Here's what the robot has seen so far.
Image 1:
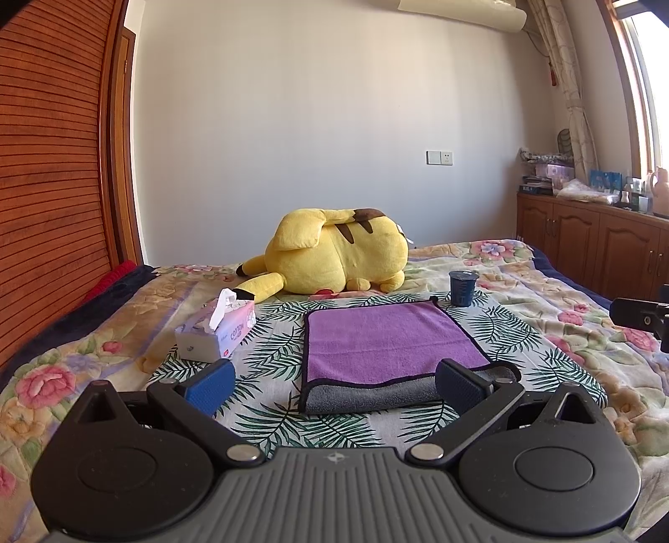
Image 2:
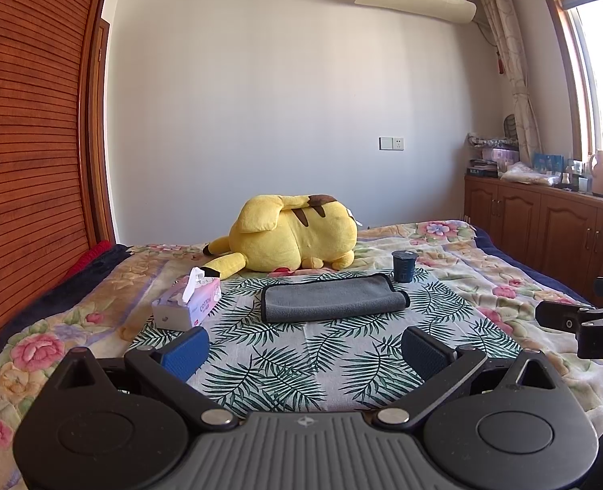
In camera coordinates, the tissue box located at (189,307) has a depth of four hundred seventy-seven millimetres.
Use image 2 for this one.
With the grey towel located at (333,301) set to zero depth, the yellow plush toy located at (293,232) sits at two hundred fifty-eight millimetres.
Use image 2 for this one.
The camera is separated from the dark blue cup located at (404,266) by six hundred fifty-seven millimetres.
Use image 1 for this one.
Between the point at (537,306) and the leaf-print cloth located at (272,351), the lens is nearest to the leaf-print cloth located at (272,351).
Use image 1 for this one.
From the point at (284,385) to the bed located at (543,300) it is six hundred forty-three millimetres.
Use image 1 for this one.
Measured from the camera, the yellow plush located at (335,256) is seven hundred fifty-six millimetres away.
